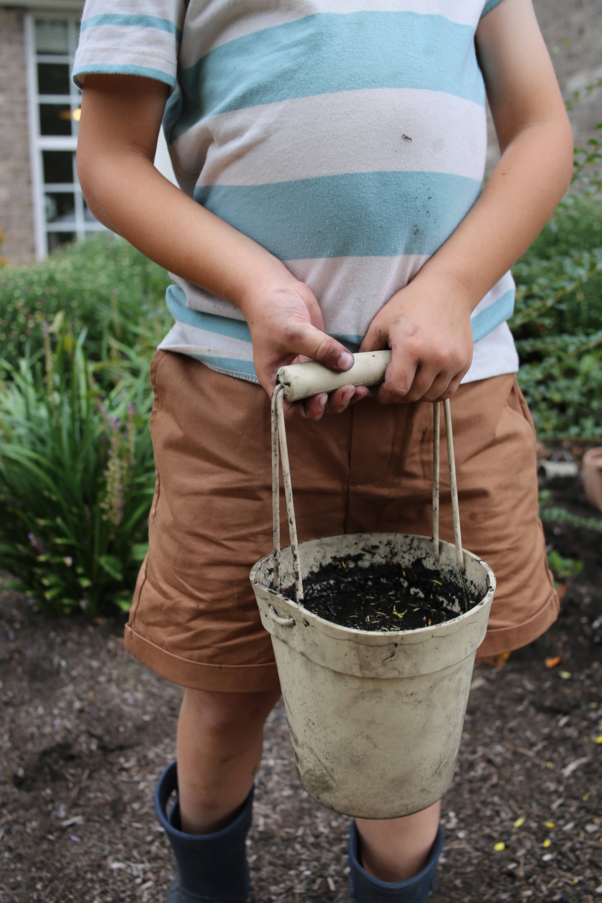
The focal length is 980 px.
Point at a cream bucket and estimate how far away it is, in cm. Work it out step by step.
Pixel: (366, 674)
Opposite edges: (327, 370), (392, 814)
Apparent size = sqrt((392 - 327)^2 + (814 - 370)^2) = 449 px
Actual size ≈ 28.5 cm
Distance = focal length * actual size / apparent size = 980 * 28.5 / 449 = 62.2 cm
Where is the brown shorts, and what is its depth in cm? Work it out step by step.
Pixel: (328, 503)
Opposite edges: (151, 539), (533, 478)
Apparent size = sqrt((533 - 151)^2 + (539 - 478)^2) = 387 px
Actual size ≈ 29.3 cm
Distance = focal length * actual size / apparent size = 980 * 29.3 / 387 = 74.2 cm
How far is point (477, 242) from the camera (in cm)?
68.8
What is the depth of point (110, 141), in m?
0.72
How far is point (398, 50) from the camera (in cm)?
67.2
